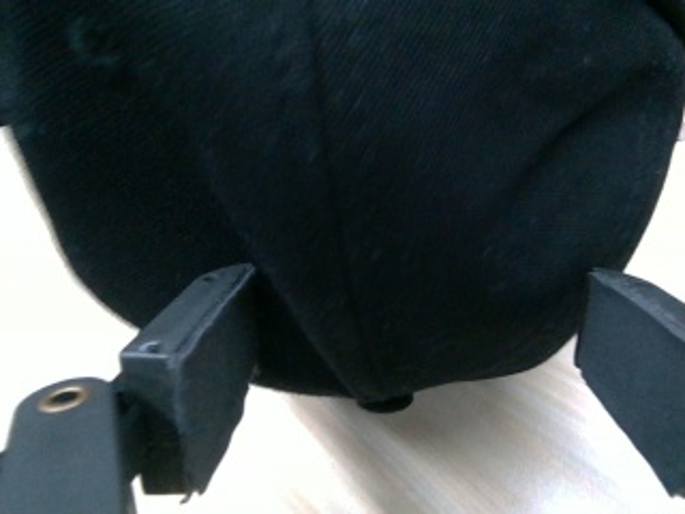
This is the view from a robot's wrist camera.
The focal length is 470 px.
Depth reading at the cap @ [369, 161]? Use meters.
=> 0.097 m
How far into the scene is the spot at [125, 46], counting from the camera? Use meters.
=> 0.095 m
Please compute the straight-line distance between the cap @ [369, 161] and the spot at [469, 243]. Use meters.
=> 0.031 m
